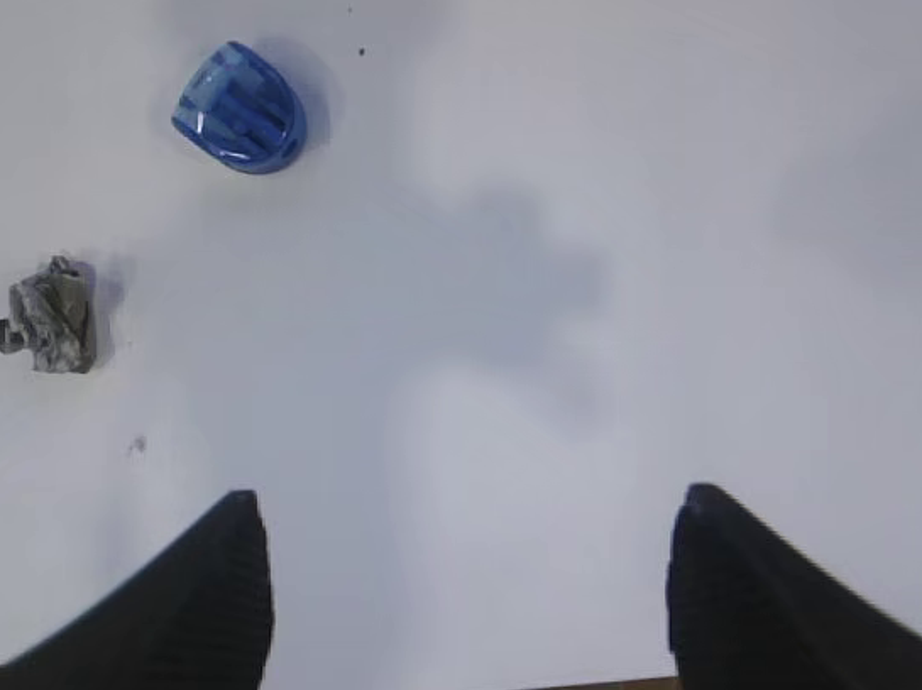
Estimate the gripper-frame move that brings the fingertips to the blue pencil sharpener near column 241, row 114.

Left 2.8 in; up 1.0 in; forward 7.3 in

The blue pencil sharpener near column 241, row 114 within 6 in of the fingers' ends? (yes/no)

No

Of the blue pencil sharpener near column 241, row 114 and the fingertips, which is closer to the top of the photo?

The blue pencil sharpener near column 241, row 114

